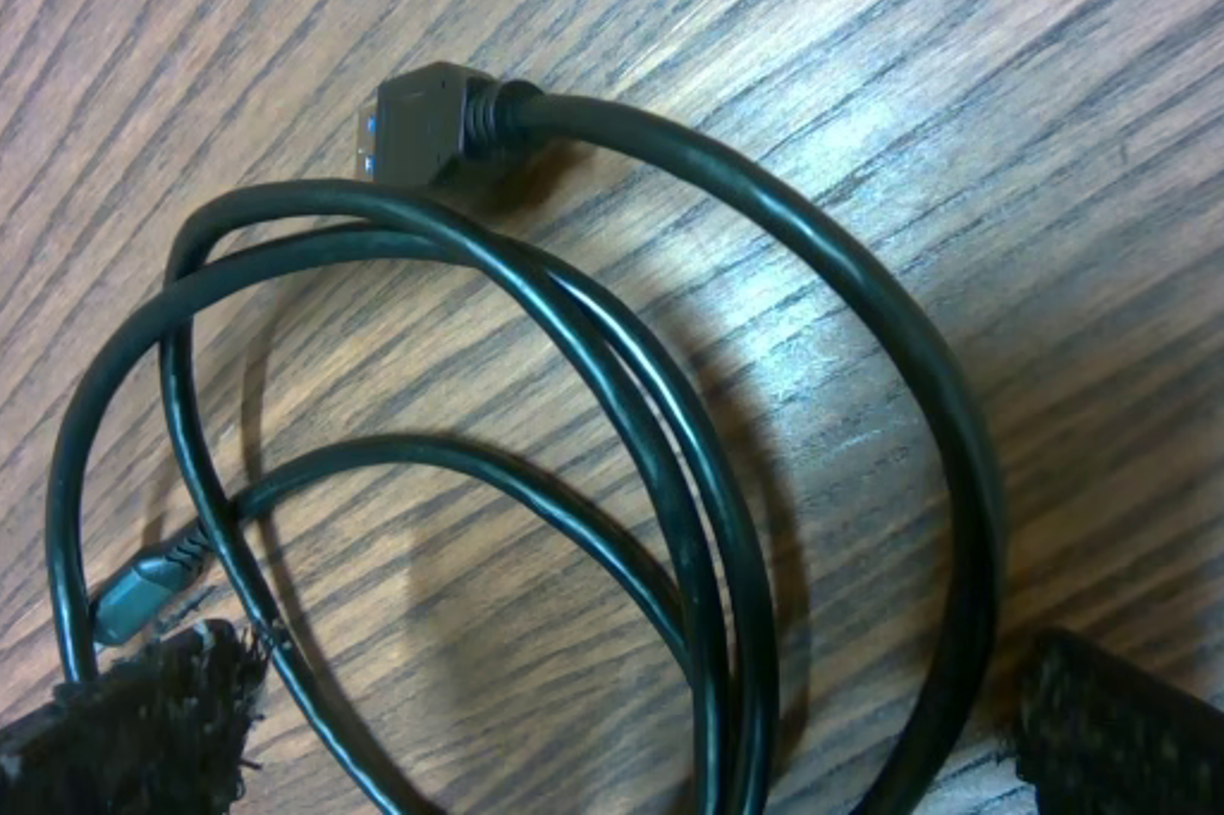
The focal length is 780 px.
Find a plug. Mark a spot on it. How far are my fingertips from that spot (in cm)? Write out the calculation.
Where the fingertips would meet: pixel (649, 666), depth ≈ 9.5 cm
Plug: pixel (443, 142), depth ≈ 10.5 cm
Forward = object depth - fingertip depth = 10.5 - 9.5 = 1.0 cm
Right of the fingertips ≈ -2.8 cm
Down from the fingertips ≈ -6.7 cm
Distance = sqrt(forward^2 + right^2 + down^2) = sqrt(1.0^2 + (-2.8)^2 + (-6.7)^2) = 7.3 cm
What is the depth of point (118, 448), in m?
0.15
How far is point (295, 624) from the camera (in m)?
0.14
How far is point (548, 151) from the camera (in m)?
0.12
